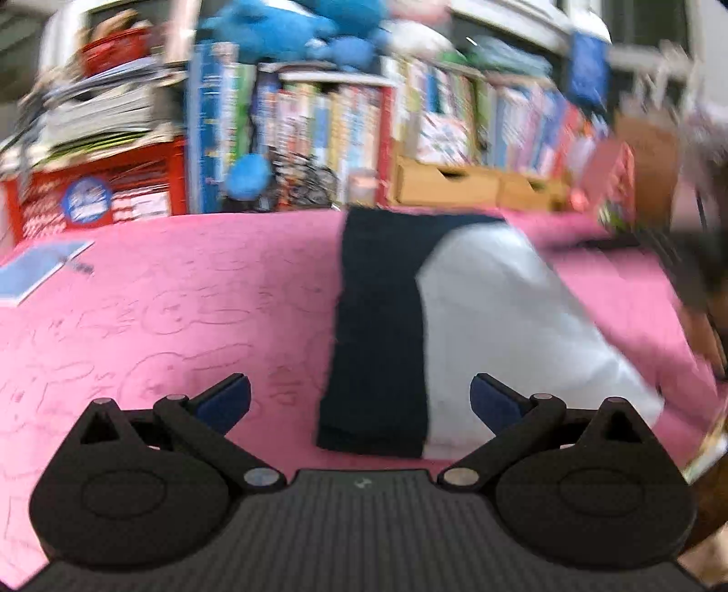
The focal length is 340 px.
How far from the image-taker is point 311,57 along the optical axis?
0.468m

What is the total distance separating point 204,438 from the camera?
0.069 metres

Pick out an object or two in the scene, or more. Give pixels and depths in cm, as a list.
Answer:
- pink blanket (159,318): 25.1 cm

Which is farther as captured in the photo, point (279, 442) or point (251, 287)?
point (251, 287)

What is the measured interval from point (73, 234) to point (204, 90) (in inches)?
12.16

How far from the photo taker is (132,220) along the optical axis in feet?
1.431

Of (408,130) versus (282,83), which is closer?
(282,83)

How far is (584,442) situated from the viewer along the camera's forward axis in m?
0.061

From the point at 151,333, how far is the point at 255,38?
0.463 metres

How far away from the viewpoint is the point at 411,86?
565 millimetres

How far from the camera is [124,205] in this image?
1.384ft

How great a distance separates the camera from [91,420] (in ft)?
0.213

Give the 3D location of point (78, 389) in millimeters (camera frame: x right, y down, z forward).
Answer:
(-199, 65, 169)

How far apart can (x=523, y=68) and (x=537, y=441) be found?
0.848m

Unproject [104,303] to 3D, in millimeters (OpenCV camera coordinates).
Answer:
(-250, 7, 259)

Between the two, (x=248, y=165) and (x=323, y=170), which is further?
(x=323, y=170)

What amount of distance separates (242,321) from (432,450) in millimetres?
176

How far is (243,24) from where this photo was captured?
378mm
